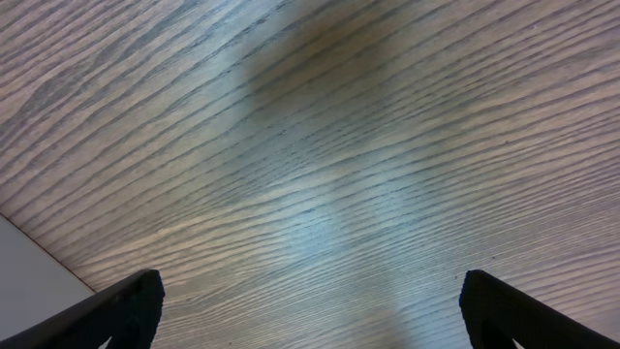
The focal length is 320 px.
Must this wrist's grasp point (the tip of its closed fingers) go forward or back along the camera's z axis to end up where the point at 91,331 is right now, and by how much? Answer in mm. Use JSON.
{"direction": "back", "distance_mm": 28}

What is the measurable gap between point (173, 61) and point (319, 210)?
0.441ft

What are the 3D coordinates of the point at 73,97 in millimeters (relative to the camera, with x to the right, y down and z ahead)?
(-141, -46, 188)

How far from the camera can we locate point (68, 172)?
214mm

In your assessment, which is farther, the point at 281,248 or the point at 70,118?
the point at 281,248

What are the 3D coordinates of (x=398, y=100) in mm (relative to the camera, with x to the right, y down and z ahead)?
(55, -44, 189)

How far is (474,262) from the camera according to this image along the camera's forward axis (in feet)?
0.837

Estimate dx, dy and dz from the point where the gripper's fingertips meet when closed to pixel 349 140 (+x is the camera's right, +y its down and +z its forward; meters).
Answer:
(0.027, -0.056, 0.107)

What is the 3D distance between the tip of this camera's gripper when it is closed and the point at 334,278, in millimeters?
179

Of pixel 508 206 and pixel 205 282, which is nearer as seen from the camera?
pixel 508 206

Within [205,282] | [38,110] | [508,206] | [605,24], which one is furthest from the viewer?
[205,282]

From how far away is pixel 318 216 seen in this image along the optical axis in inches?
9.13

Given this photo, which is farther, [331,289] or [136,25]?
[331,289]

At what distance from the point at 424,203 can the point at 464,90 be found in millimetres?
82

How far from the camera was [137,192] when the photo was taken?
8.73 inches

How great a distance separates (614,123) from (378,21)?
0.166m

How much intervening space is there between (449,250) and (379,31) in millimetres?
176

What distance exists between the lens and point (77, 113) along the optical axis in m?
0.193

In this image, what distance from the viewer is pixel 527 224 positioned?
0.236m

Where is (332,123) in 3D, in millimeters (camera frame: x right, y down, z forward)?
(16, -31, 196)

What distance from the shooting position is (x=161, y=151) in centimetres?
20.6

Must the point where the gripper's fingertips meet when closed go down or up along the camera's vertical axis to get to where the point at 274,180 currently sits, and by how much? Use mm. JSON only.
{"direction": "up", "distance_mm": 30}

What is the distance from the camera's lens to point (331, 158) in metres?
0.208

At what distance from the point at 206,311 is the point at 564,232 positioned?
305mm

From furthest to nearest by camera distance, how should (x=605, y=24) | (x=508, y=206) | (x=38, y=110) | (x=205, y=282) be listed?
(x=205, y=282)
(x=508, y=206)
(x=38, y=110)
(x=605, y=24)

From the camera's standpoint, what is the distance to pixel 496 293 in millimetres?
77

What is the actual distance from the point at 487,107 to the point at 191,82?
17.9 centimetres
